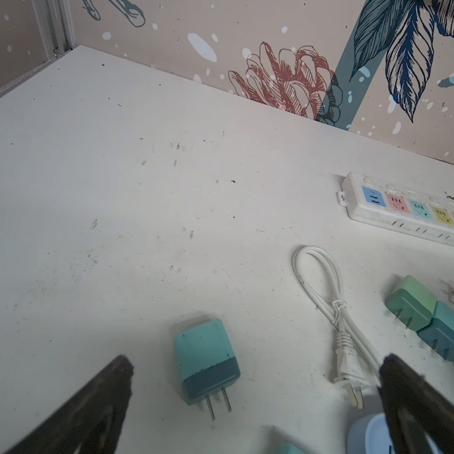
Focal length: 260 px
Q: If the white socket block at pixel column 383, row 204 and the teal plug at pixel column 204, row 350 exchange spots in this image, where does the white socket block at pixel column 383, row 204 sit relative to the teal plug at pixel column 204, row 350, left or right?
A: left
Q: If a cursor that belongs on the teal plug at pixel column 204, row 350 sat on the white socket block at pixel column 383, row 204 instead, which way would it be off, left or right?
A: right
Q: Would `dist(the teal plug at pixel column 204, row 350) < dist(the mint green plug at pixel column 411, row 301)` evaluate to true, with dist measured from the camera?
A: yes
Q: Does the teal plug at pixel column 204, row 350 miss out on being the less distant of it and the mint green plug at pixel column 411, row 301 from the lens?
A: no
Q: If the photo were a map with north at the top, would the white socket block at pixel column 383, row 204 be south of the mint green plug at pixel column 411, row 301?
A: no
